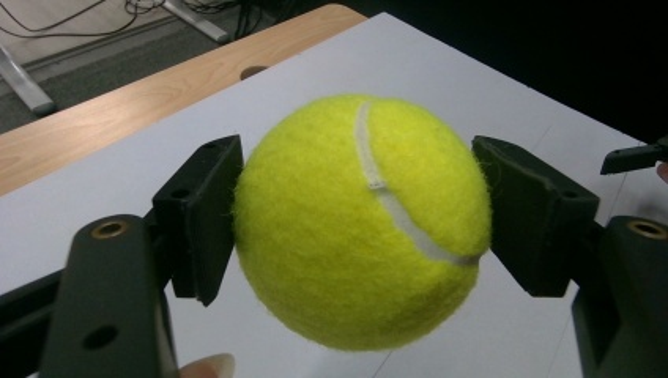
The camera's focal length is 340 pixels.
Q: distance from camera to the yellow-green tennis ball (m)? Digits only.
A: 0.072
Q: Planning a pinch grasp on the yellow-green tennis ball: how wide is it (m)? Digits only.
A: 0.065
